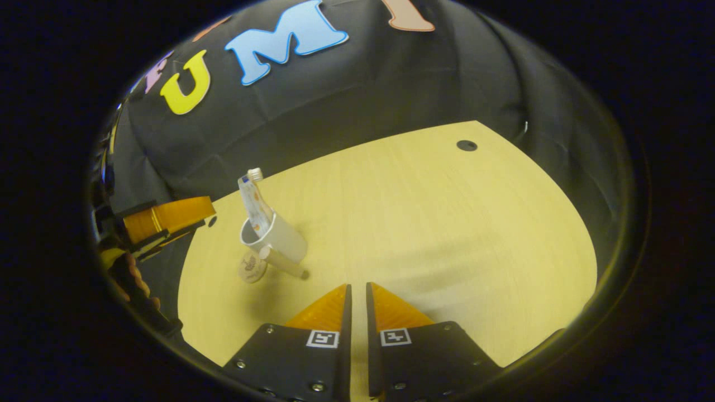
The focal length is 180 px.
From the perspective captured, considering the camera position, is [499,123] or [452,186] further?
[499,123]

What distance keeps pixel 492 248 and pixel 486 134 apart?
1.296 feet

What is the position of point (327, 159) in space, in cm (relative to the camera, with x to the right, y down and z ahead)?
(-9.5, -16.1, 52.9)

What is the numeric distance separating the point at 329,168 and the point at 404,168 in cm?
21.1

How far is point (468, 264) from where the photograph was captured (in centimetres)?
20.4

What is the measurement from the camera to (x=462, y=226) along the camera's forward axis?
0.805 feet

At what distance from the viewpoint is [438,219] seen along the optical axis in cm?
27.0

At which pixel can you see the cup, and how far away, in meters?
(275,237), 0.236 meters

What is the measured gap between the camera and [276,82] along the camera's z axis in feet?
1.194

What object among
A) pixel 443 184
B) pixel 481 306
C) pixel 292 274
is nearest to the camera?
pixel 481 306

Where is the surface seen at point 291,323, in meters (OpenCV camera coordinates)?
(-0.040, 0.079, 0.078)

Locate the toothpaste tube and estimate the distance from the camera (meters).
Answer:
[254, 204], 0.224 meters

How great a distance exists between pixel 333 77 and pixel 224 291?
2.240ft

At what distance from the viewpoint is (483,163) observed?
316 millimetres

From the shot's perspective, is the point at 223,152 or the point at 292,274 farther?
the point at 223,152

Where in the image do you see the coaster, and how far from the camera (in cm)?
[252,268], 30.9 cm

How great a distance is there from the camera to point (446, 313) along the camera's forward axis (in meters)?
0.169

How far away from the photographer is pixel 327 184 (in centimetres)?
43.2

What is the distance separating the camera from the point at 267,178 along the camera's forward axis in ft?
1.888

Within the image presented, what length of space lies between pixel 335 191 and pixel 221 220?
1.449 ft
